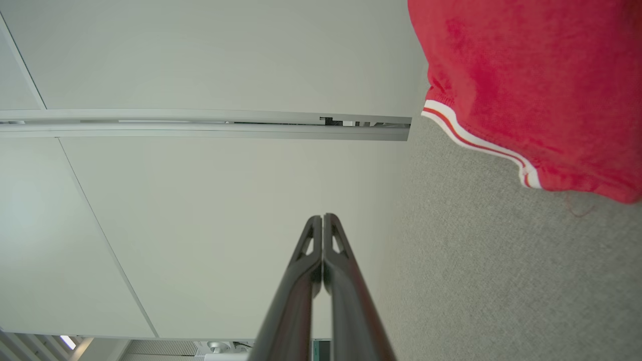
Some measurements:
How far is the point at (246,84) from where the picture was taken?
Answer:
Estimated at 62.9cm.
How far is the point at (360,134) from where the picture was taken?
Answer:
Estimated at 68.3cm.
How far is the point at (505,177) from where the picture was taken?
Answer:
Estimated at 17.0cm.
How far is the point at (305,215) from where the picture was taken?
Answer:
Estimated at 79.0cm.
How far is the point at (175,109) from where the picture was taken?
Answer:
Estimated at 65.8cm.
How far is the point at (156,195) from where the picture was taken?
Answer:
Estimated at 76.4cm.
